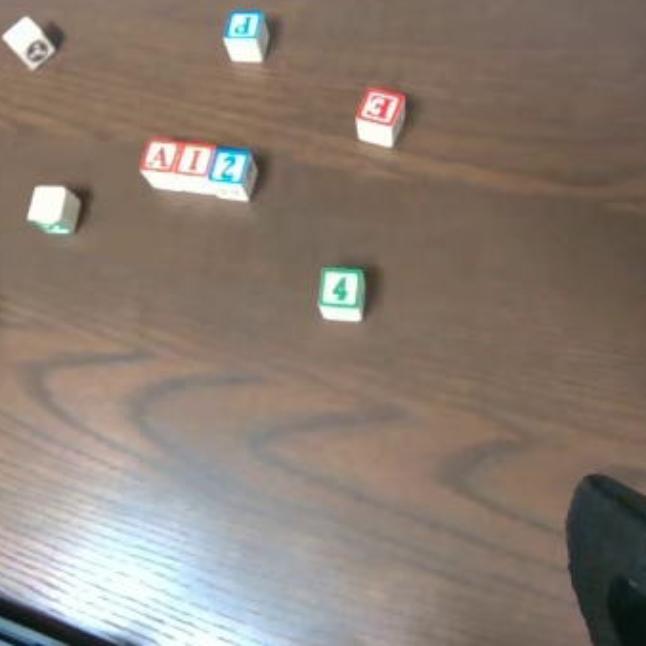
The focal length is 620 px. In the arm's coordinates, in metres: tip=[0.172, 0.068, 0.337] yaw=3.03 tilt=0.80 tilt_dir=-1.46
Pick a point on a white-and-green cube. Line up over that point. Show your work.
White-and-green cube: at (341, 302)
Spot straight below the gripper: (374, 522)
Offset right in the image ≈ -0.013 m
Offset up in the image ≈ 0.146 m
Image right, in the arm's axes = (cos(yaw), sin(yaw)) = (cos(3.03), sin(3.03)) = (-0.994, 0.111)
Image up, in the arm's axes = (-sin(yaw), cos(yaw)) = (-0.111, -0.994)
Move = offset right * image right + offset up * image up = -0.013 * (-0.994, 0.111) + 0.146 * (-0.111, -0.994) = (-0.003, -0.147) m
Goal = tip + move = (0.172, 0.068) + (-0.003, -0.147) = (0.169, -0.079) m
Distance to move = sqrt((-0.003)^2 + (-0.147)^2) = 0.147 m
Lined up already (within 0.02 m)? 0.147 >= 0.02, so no
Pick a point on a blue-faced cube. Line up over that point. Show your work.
Blue-faced cube: at (234, 169)
Spot straight below the gripper: (374, 522)
Offset right in the image ≈ -0.092 m
Offset up in the image ≈ 0.262 m
Image right, in the arm's axes = (cos(yaw), sin(yaw)) = (cos(3.03), sin(3.03)) = (-0.994, 0.111)
Image up, in the arm's axes = (-sin(yaw), cos(yaw)) = (-0.111, -0.994)
Move = offset right * image right + offset up * image up = -0.092 * (-0.994, 0.111) + 0.262 * (-0.111, -0.994) = (0.062, -0.271) m
Goal = tip + move = (0.172, 0.068) + (0.062, -0.271) = (0.234, -0.203) m
Distance to move = sqrt(0.062^2 + (-0.271)^2) = 0.278 m
Lined up already (within 0.02 m)? 0.278 >= 0.02, so no
